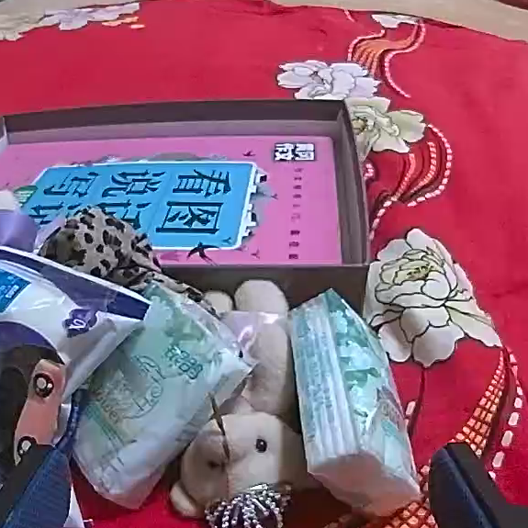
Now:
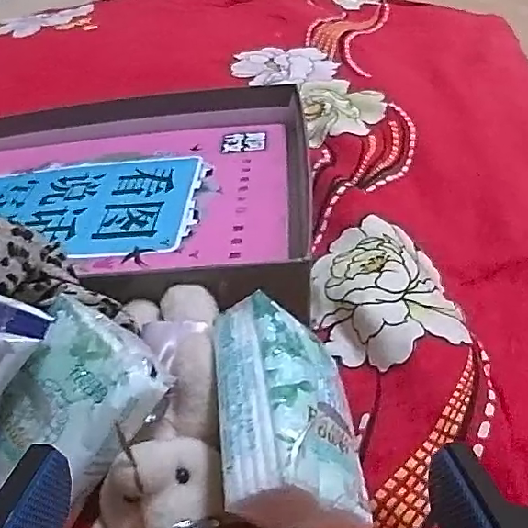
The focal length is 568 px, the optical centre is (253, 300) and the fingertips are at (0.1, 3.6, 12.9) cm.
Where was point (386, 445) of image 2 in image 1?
[430, 429]
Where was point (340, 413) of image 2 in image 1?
[395, 398]
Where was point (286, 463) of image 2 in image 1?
[362, 433]
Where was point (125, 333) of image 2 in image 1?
[214, 319]
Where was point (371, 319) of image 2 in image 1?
[417, 321]
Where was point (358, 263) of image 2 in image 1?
[405, 271]
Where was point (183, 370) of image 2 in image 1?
[262, 355]
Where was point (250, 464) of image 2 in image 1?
[329, 434]
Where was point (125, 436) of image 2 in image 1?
[216, 408]
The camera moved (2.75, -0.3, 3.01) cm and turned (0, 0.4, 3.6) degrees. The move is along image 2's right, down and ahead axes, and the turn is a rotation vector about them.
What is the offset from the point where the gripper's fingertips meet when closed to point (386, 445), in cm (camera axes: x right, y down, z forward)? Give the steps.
Match in image 1: (430, 429)
Lens distortion: too large to triangulate
Estimated depth ≈ 19.4 cm
Right of the camera ≈ 4.7 cm
Down from the camera ≈ 5.2 cm
From the fingertips = (right, down, depth) − fingertips = (4.7, 5.2, 19.4) − (0.1, 3.6, 12.9) = (4.6, 1.6, 6.5) cm
Between the fingers? no
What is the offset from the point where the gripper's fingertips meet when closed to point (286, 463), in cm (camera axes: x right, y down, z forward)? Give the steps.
Match in image 1: (362, 433)
Lens distortion: small
Without the rotation = (362, 433) rotated by (0, -0.4, -3.6) degrees = (366, 426)
Disparity in x = 366 − 286 = 80 px
Pixels from centre = 366 − 253 = 113 px
Depth = (focal length × move right − pixels from centre × move ahead) / disparity = (568 × 2.75 − 113 × 3.01) / 80 = (1562 − 340.13) / 80 = 1221.87 / 80 = 15.3 cm
Right of the camera = (x − centre x) × depth / focal length = (286 − 253) × 15.3 / 568 = 0.9 cm
Down from the camera = (y − centre y) × depth / focal length = (463 − 300) × 15.3 / 568 = 4.4 cm
From the fingertips = (right, down, depth) − fingertips = (0.9, 4.4, 15.3) − (0.1, 3.6, 12.9) = (0.8, 0.8, 2.4) cm
Between the fingers? no
